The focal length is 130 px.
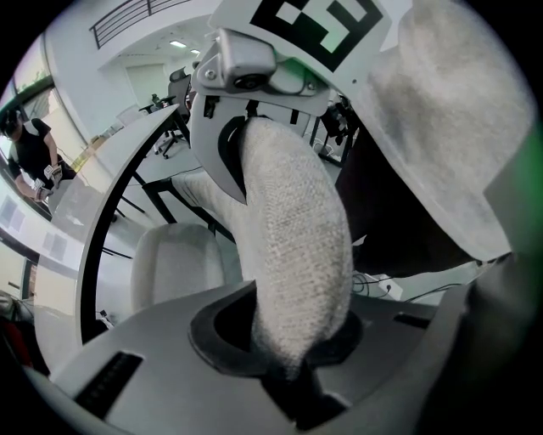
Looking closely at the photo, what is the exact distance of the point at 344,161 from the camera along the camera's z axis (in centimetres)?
119.1

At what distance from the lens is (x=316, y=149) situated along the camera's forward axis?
56.06 inches

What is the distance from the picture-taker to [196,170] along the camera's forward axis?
1.31 metres

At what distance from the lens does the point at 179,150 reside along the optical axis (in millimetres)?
1493

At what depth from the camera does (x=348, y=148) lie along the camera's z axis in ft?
3.52
